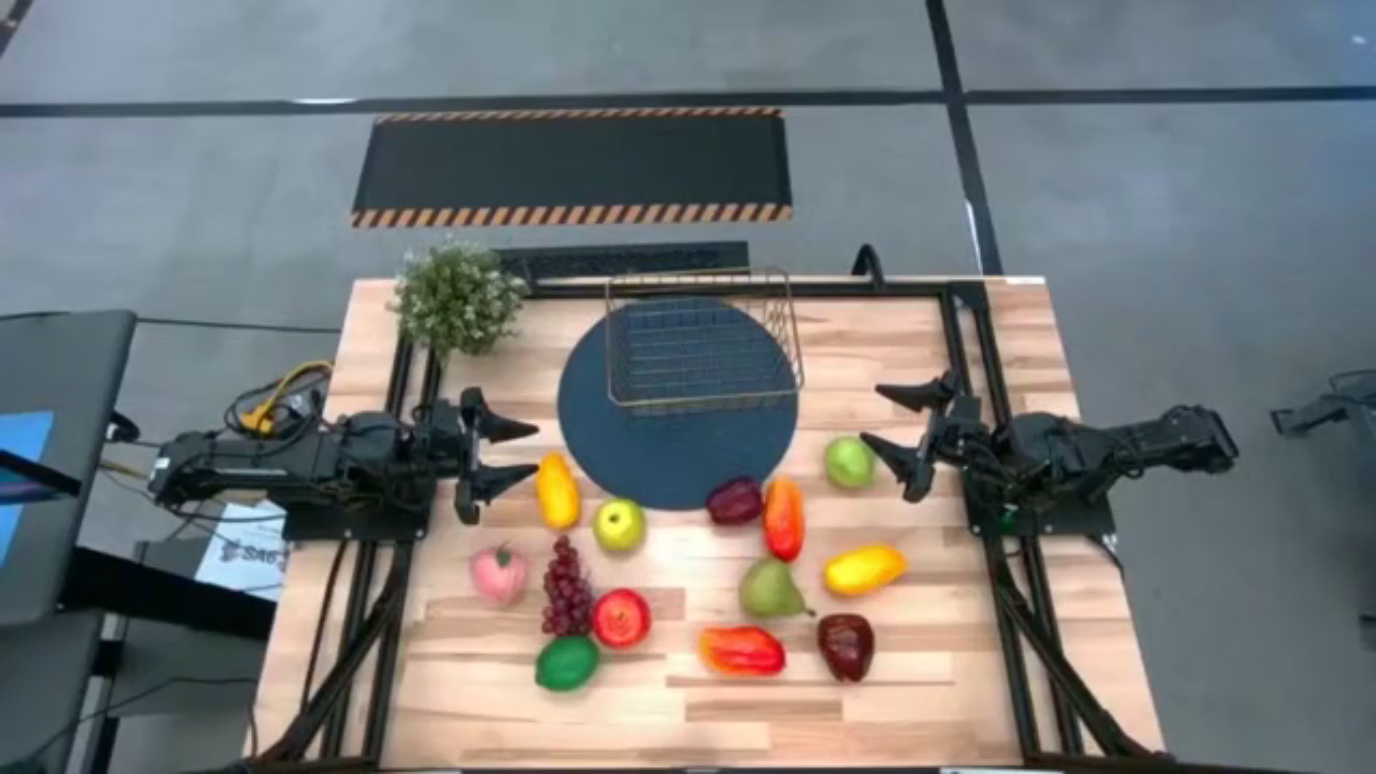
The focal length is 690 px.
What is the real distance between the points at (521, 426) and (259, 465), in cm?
31.9
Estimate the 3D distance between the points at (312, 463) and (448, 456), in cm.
16.6
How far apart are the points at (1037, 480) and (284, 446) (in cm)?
96.3
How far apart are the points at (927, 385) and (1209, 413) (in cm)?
40.2
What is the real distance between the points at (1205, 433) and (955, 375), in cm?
31.5
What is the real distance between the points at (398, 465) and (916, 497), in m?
0.638
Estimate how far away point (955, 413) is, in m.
0.808
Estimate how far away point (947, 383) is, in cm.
88.2
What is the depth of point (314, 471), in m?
0.831
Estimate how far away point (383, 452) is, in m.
0.783
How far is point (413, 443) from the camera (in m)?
0.855
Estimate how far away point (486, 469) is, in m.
0.843
